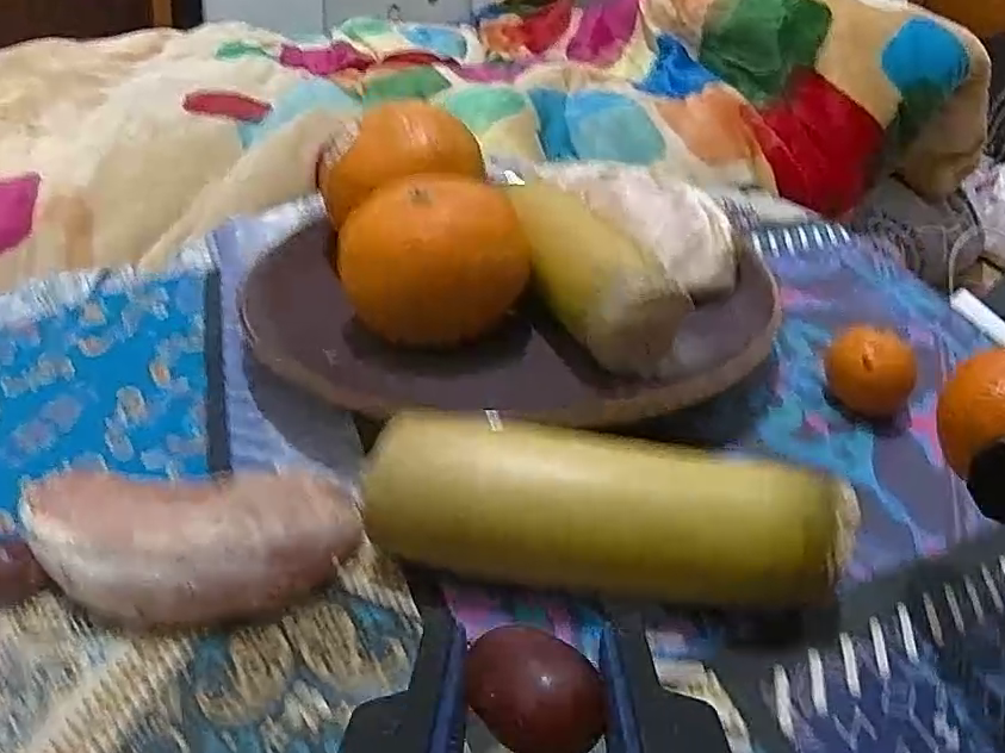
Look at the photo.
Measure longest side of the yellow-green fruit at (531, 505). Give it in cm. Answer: 11.1 cm
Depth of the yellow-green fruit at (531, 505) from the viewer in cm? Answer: 16.0 cm
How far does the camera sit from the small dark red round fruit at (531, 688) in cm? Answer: 10.9 cm
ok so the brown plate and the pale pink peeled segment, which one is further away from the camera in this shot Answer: the brown plate
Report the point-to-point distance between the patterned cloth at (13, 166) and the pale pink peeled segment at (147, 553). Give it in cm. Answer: 50.2 cm
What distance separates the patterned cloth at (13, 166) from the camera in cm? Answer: 44.0 cm
